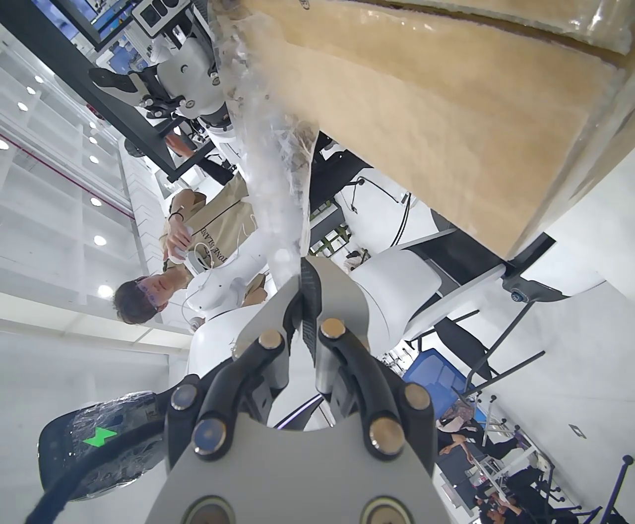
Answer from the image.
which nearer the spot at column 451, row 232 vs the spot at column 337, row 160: The spot at column 451, row 232.
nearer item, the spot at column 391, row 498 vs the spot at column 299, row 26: The spot at column 391, row 498.
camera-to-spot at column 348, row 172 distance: 1096 mm.
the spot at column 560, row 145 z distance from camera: 70 mm.
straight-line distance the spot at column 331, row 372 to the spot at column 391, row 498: 37 mm.
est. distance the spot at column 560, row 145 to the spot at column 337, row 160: 1094 mm.
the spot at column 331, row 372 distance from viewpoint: 81 mm.
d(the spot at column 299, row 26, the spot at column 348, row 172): 995 mm.
